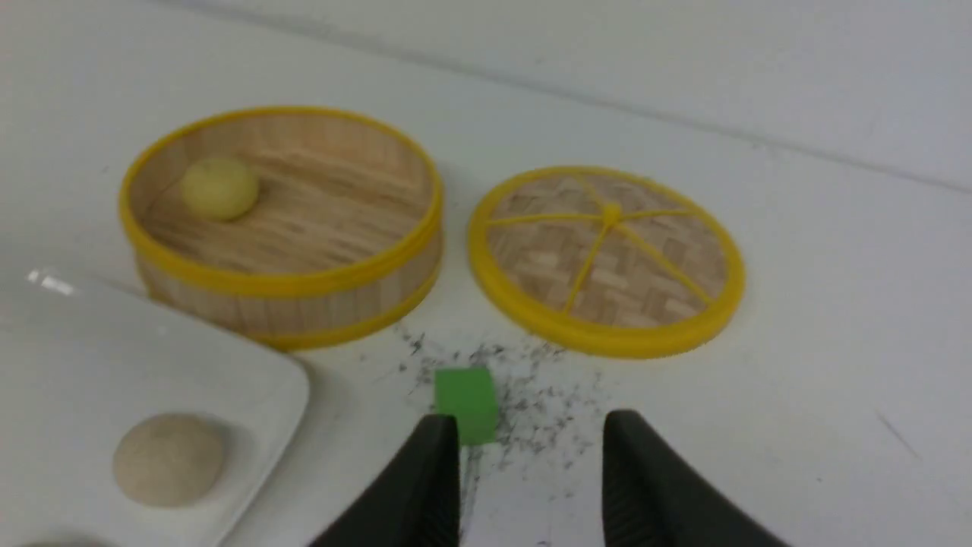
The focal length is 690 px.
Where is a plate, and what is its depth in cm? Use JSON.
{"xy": [112, 362], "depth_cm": 43.9}
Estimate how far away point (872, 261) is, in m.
0.59
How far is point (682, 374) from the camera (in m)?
0.48
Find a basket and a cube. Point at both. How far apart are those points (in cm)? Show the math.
Basket: at (342, 207), depth ≈ 54.0 cm
Cube: at (464, 384), depth ≈ 41.1 cm
Offset in the image plane ≈ 15.8 cm
Depth offset = 54.0 - 41.1 = 12.9 cm
Total distance = √(offset in the image plane² + depth offset²) = √(15.8² + 12.9²) = 20.4 cm
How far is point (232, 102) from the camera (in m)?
0.71
